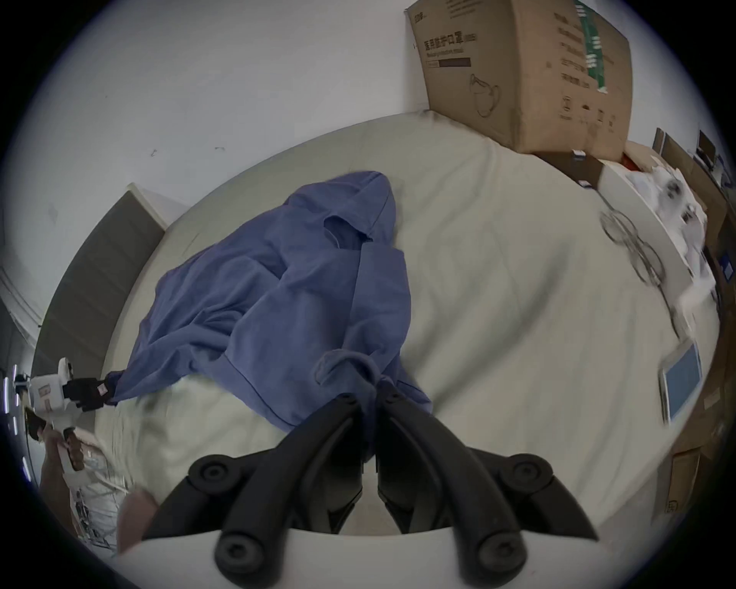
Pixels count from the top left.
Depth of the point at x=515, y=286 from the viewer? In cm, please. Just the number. 18.7
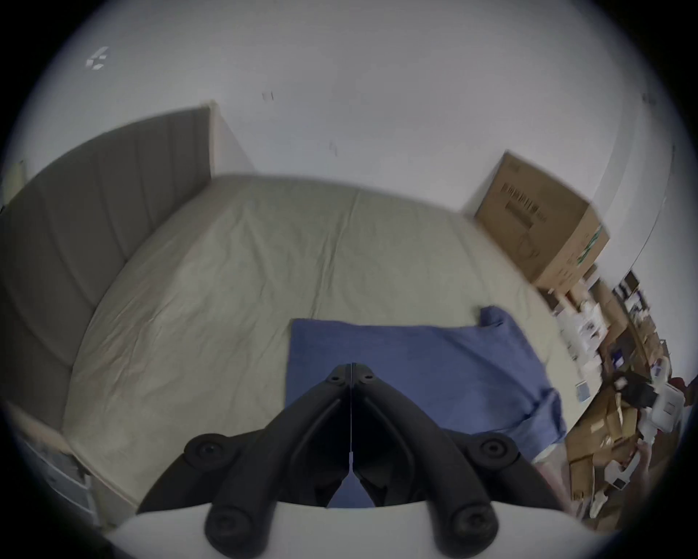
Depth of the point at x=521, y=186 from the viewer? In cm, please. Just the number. 75.7
